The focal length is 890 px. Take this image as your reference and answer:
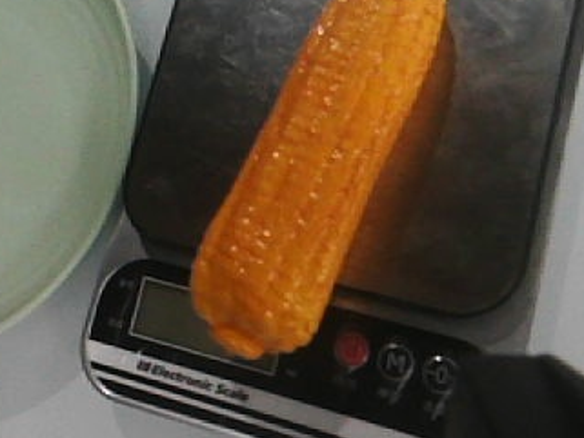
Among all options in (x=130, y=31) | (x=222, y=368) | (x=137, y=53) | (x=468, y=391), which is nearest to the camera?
(x=468, y=391)

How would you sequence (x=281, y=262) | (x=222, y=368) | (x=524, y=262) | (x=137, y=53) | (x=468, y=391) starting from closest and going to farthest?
(x=468, y=391) → (x=281, y=262) → (x=524, y=262) → (x=222, y=368) → (x=137, y=53)

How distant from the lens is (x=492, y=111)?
295 millimetres

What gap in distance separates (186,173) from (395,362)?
0.094m

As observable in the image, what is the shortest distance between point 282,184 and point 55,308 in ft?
0.430

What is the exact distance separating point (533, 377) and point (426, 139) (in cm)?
19.3

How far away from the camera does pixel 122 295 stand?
318 mm

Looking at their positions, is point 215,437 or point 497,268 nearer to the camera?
point 497,268

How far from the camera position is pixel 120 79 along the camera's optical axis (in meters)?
0.343

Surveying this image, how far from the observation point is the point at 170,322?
1.030ft

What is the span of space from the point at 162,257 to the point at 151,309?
0.019 meters

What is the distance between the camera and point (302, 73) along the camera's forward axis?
0.890 ft

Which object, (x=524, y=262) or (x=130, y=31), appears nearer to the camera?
(x=524, y=262)

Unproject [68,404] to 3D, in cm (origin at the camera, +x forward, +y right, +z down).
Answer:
(34.0, -8.6, 7.1)

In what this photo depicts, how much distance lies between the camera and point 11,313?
0.320 metres

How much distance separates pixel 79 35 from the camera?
0.357 metres

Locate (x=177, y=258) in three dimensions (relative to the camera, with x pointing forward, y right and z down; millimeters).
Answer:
(316, -41, 14)

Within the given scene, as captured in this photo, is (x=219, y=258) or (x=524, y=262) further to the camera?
(x=524, y=262)

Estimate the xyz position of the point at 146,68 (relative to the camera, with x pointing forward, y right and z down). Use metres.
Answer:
(0.360, -0.059, -0.062)

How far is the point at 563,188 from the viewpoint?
0.326 meters

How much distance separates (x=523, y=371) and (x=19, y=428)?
0.272 m

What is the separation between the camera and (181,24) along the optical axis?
1.045 feet

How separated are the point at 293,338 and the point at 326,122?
0.064m
